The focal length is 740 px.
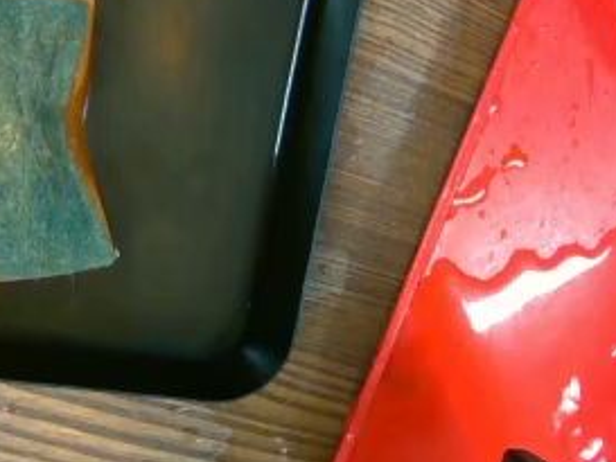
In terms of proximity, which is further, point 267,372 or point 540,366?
point 540,366

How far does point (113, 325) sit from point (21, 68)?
0.320 ft

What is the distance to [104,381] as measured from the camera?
237 mm

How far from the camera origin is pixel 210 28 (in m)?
0.263

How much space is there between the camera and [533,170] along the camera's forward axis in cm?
33.1

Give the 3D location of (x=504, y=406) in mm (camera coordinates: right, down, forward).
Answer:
(88, 80, 344)

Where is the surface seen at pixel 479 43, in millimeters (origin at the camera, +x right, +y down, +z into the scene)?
(70, -78, 314)

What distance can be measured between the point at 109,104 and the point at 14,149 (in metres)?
0.042

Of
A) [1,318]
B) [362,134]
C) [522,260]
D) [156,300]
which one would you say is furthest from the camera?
[522,260]

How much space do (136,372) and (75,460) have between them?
0.162 feet

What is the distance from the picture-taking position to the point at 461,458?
0.339 meters

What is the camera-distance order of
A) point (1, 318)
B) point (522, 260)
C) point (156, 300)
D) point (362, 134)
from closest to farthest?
point (1, 318) → point (156, 300) → point (362, 134) → point (522, 260)

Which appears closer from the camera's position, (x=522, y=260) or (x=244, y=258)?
(x=244, y=258)

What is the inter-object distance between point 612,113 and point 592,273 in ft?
0.241

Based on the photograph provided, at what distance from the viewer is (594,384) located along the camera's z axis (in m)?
0.364

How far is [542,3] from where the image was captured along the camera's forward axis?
0.320 metres

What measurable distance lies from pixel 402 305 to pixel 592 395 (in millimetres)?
120

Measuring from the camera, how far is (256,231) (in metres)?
0.280

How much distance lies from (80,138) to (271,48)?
8.1cm

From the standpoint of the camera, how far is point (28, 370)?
0.752ft

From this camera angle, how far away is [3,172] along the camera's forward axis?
0.221m

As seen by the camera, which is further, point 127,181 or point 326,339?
point 326,339

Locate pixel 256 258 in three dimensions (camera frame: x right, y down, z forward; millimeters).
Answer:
(-21, 10, 280)
